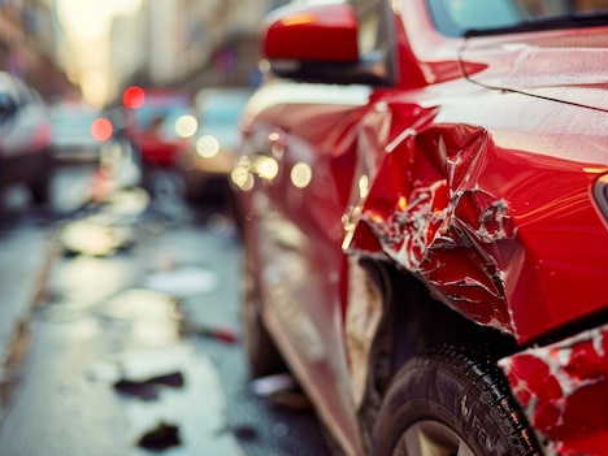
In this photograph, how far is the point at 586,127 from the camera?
5.59 feet

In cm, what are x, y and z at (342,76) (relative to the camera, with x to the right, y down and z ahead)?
(12, -48, 307)

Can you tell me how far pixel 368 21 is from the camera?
11.2 ft

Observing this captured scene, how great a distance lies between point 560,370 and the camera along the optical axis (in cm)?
149

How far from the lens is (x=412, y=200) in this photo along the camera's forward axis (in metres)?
2.16

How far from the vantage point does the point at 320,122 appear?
3310mm

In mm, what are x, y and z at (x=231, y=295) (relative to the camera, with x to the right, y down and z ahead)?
(-544, 510, 7386)

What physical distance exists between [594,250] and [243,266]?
383cm

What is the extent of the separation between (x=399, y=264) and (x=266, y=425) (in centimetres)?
218

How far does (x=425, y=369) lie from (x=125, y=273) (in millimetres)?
6490

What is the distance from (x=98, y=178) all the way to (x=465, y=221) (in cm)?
2187

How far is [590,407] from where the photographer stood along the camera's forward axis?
1470 mm

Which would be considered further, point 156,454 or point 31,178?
point 31,178

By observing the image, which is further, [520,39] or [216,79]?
[216,79]

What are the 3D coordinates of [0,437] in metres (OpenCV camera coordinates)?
(-1.22, 0.84, 3.97)

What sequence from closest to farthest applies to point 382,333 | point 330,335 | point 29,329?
point 382,333 → point 330,335 → point 29,329

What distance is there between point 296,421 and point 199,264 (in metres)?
4.80

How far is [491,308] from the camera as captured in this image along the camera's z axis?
1800 millimetres

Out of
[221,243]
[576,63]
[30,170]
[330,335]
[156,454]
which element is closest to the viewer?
[576,63]

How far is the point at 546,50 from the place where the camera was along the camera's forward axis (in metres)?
2.29

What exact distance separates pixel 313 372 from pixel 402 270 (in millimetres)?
1093

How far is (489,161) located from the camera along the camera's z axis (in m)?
1.86

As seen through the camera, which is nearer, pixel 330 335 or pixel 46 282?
pixel 330 335
